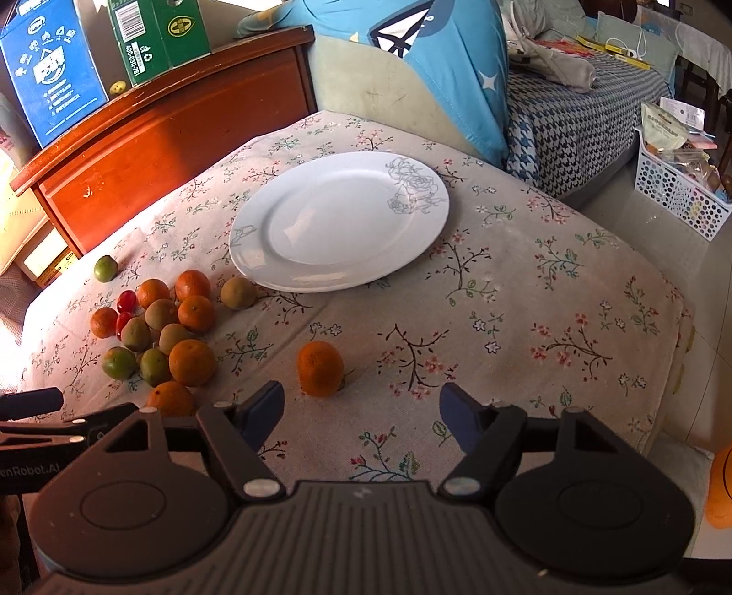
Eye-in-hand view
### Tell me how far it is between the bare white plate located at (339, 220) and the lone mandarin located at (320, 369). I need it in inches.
My estimate is 6.4 in.

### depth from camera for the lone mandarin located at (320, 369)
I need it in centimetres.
About 18.6 cm.

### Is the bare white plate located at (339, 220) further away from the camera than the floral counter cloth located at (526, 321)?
yes

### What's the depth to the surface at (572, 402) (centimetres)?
Around 17.4 cm.

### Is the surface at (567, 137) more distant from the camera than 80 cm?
no

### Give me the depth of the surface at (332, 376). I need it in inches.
It's 7.4 in away.

